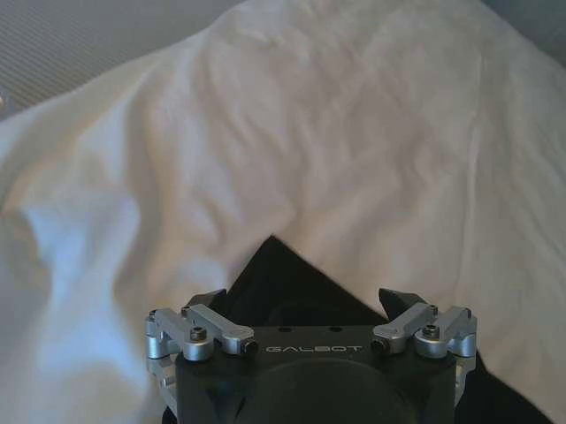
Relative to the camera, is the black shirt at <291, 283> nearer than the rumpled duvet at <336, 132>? yes
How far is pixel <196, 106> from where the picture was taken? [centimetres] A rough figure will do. approximately 33 centimetres
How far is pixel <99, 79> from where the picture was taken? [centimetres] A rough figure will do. approximately 35 centimetres
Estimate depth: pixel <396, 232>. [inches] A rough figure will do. approximately 13 inches
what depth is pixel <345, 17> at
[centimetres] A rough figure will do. approximately 61 centimetres
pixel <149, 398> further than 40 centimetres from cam no
